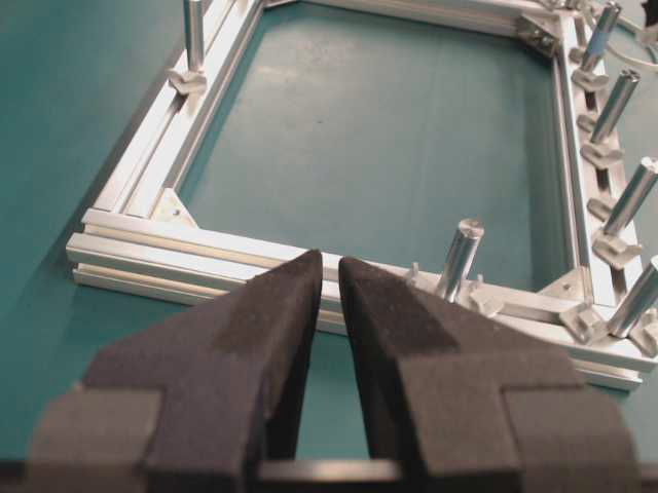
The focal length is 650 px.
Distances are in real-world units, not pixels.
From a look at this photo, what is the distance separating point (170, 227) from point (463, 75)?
0.29 m

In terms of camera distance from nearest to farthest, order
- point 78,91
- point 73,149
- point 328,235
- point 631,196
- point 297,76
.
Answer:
point 631,196, point 328,235, point 73,149, point 78,91, point 297,76

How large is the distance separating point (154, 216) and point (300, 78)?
0.19 metres

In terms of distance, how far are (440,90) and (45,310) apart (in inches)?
12.90

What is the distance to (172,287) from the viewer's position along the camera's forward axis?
350 mm

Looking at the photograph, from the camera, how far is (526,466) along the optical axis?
2.61 inches

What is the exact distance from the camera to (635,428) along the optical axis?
1.079ft

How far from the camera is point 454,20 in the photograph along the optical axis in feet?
1.86

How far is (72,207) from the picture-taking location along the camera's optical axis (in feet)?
1.29

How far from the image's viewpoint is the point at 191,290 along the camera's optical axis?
1.146 ft

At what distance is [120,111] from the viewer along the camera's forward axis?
45.6 centimetres

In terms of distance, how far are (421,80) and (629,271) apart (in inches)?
8.91

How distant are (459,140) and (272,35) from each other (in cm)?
18.3

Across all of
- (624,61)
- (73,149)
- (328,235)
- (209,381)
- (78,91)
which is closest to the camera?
(209,381)

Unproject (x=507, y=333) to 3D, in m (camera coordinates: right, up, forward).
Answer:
(0.026, -0.012, 0.089)

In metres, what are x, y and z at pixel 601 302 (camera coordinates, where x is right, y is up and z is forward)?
(0.152, -0.032, 0.349)

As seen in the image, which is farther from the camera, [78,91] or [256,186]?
[78,91]

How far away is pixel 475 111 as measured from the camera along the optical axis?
0.49 metres

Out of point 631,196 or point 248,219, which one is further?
point 248,219

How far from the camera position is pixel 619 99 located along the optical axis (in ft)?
1.32

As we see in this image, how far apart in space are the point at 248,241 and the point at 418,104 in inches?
8.08

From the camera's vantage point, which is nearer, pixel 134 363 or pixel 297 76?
pixel 134 363

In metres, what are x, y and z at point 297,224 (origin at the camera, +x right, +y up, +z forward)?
(-0.012, 0.011, 0.400)
